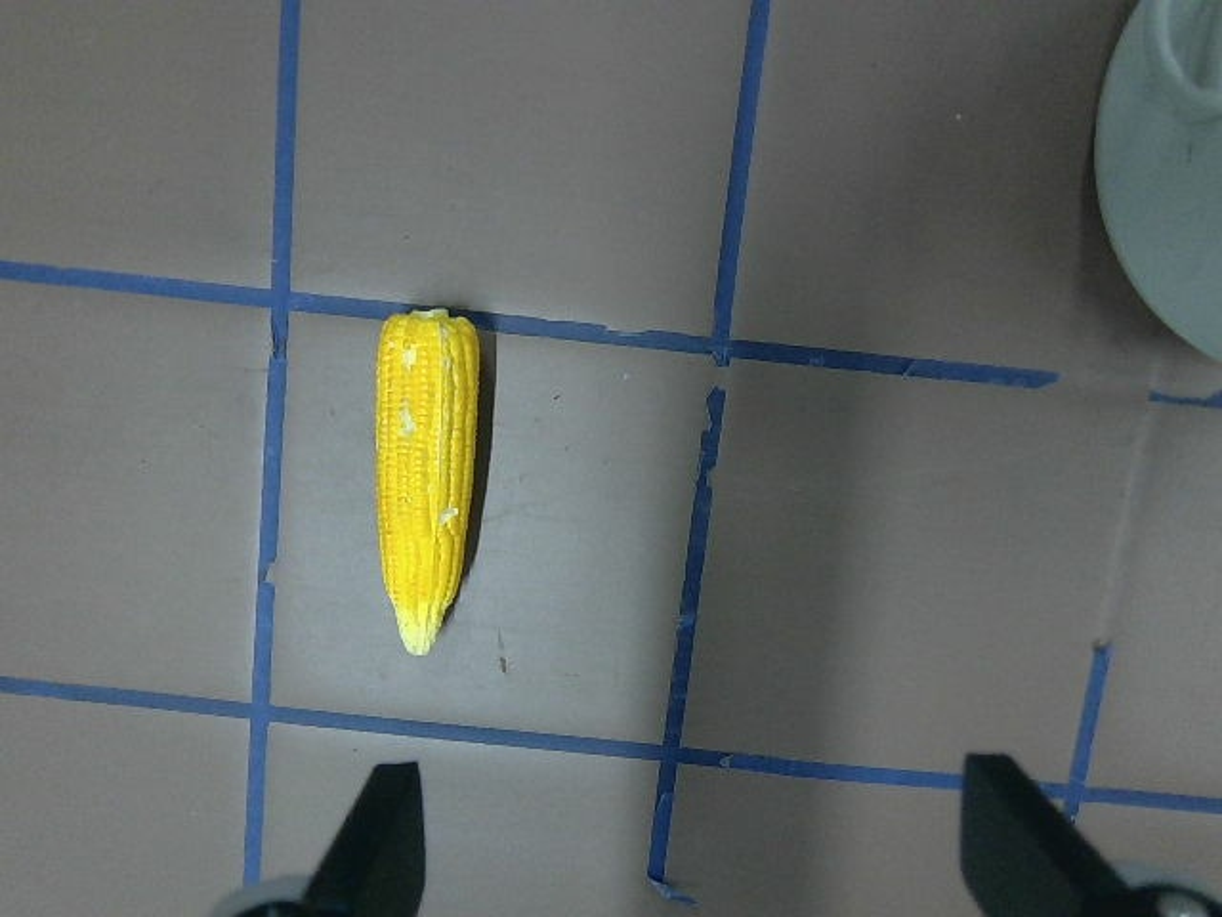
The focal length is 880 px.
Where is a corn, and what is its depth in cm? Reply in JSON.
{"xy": [426, 348], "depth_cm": 44.1}
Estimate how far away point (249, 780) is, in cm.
52.4
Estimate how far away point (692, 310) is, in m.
0.477
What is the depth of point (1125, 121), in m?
0.420
